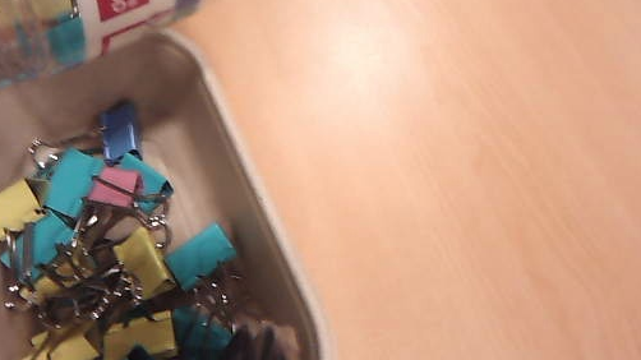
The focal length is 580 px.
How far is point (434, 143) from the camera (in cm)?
27.9
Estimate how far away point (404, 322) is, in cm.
23.9
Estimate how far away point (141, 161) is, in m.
0.261
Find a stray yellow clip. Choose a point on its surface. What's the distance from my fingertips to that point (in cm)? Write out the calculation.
Where the fingertips would meet: at (250, 339), depth ≈ 9.6 cm
Stray yellow clip: at (153, 335), depth ≈ 21.6 cm
Ahead = object depth - fingertip depth = 21.6 - 9.6 = 12.0 cm
Right of the fingertips ≈ -4.7 cm
Down from the fingertips ≈ 4.5 cm
Straight-line distance = √(ahead² + right² + down²) = √(12.0² + (-4.7)² + 4.5²) = 13.7 cm
